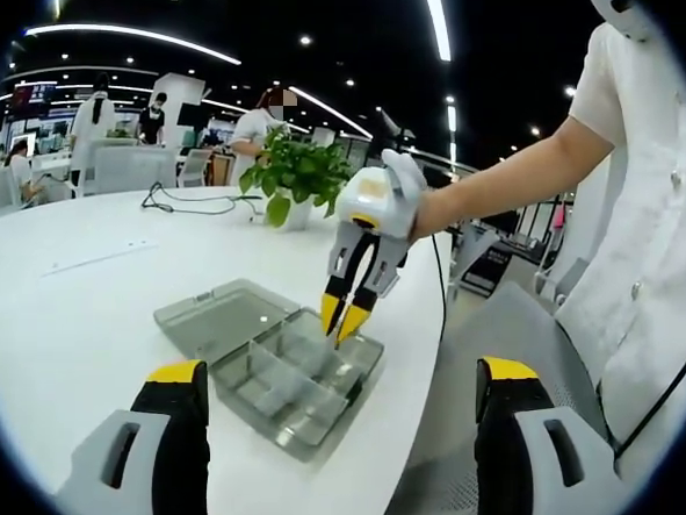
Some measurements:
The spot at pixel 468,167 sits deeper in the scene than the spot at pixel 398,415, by 4594 mm.
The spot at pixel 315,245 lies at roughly 687 mm from the camera.
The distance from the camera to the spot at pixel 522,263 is 2261 mm.
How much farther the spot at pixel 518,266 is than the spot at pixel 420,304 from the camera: 1790 mm.
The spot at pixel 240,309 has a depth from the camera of 302 mm.
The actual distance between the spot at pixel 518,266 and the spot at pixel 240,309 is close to 2952 mm.
